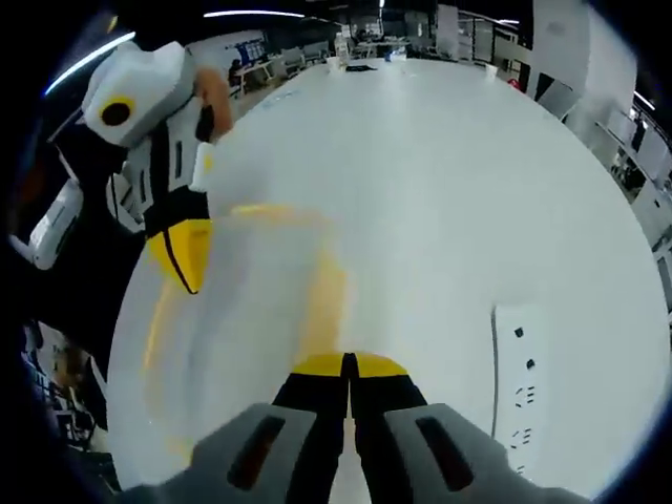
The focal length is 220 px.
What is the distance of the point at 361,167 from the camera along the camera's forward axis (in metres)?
0.31

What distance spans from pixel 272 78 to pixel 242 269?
5.83 m

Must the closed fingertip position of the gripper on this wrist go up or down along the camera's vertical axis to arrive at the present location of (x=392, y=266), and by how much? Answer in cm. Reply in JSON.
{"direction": "up", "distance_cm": 4.5}

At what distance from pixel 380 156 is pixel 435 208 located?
0.13 metres

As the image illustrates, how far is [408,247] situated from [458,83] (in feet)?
2.77

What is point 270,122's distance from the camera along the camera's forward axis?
488 mm

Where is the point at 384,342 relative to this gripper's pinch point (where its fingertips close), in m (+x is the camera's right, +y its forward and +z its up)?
(0.019, 0.047, -0.018)

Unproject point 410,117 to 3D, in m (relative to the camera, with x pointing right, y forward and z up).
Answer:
(0.132, 0.396, 0.298)

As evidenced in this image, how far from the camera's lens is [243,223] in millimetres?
278

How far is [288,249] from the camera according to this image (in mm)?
242

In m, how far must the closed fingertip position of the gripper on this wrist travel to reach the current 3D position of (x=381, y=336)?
0.05

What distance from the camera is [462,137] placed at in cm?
33.6

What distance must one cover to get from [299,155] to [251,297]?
256 millimetres

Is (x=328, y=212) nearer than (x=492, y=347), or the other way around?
(x=492, y=347)

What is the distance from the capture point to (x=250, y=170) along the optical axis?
354mm

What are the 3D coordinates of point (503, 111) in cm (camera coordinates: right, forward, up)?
(45.3, 42.4, 42.1)

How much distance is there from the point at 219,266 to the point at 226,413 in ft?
0.57

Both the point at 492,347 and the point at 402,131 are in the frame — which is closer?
the point at 492,347

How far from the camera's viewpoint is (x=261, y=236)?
0.848 ft

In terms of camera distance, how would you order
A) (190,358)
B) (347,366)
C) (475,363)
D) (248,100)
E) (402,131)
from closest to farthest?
(347,366), (475,363), (190,358), (402,131), (248,100)

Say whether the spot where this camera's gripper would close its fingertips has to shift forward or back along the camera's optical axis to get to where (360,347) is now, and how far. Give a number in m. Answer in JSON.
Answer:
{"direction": "forward", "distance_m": 0.048}

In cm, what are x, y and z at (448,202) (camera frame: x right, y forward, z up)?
(12.4, 24.8, 6.6)

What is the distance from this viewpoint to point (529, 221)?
217 millimetres

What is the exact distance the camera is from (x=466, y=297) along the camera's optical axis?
0.602 feet

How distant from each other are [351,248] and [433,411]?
187mm

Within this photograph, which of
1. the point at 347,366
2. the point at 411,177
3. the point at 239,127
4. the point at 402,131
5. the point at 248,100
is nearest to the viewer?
the point at 347,366
